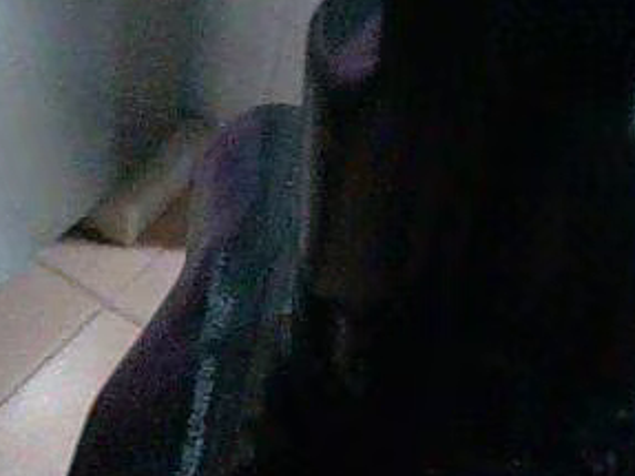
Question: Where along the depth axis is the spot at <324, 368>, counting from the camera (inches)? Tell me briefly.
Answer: I'd say 2.5 in.

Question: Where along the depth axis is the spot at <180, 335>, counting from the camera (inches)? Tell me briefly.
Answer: I'd say 2.6 in.

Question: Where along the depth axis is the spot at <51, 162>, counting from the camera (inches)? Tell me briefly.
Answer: I'd say 34.6 in.

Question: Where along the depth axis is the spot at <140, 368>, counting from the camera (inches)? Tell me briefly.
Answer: I'd say 2.6 in.

